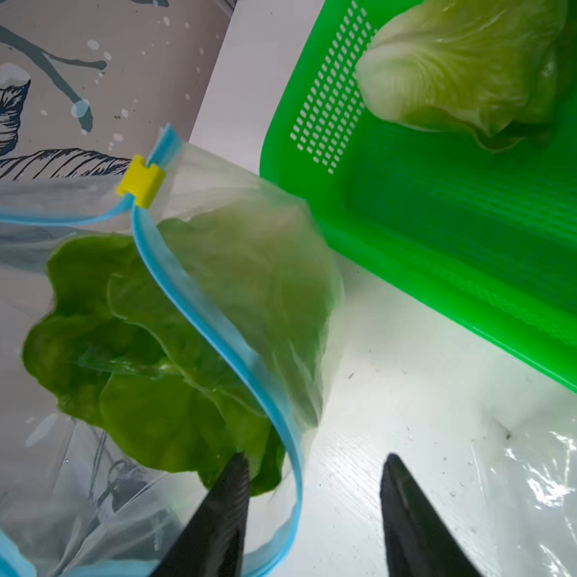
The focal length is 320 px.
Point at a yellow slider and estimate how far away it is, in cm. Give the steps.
Pixel: (141, 181)
Endpoints: (125, 173), (157, 190)
Apparent size = √((157 - 125)² + (190 - 173)²) = 36 px
Real size ≈ 1.1 cm
Distance = focal length · real size / apparent size = 320 · 1.1 / 36 = 9.8 cm
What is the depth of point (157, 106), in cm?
57.0
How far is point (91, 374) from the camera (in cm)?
13.6
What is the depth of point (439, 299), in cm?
20.8
